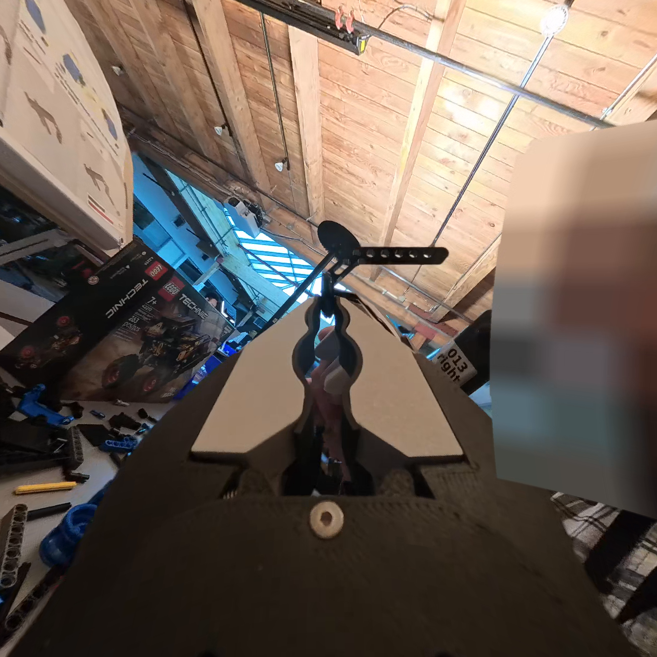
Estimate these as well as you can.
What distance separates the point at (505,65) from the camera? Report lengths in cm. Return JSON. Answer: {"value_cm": 189}
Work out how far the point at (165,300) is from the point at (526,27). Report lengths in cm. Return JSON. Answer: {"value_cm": 268}
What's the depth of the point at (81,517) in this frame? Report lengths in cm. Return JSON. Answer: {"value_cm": 19}
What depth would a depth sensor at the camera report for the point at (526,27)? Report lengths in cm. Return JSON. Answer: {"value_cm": 170}
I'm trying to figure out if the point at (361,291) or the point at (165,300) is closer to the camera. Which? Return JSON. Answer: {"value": "point at (165,300)"}
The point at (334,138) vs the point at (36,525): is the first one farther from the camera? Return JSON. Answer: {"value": true}
